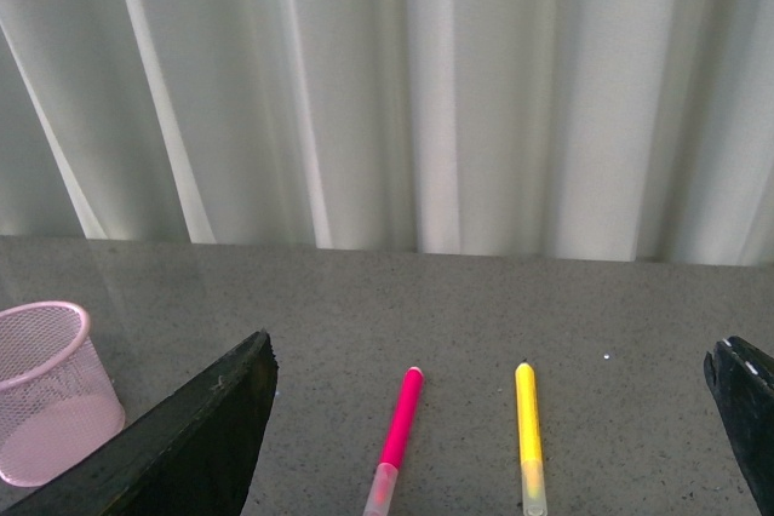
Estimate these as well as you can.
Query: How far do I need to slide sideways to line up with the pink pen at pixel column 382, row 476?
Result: 2.0 in to the left to line up with the pink pen at pixel column 382, row 476.
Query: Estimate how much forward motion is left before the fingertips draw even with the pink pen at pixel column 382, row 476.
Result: Roughly 5.9 in.
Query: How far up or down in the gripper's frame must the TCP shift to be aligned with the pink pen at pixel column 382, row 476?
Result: The up/down offset of the pink pen at pixel column 382, row 476 from the tool axis, in the gripper's frame, is 9.9 in down.
